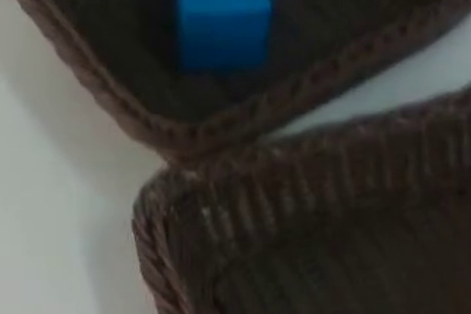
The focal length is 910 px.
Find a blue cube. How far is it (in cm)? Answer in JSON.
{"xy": [224, 2], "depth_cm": 50.0}
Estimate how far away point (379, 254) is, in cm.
47.9
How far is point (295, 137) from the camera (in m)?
0.458
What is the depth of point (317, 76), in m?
0.475
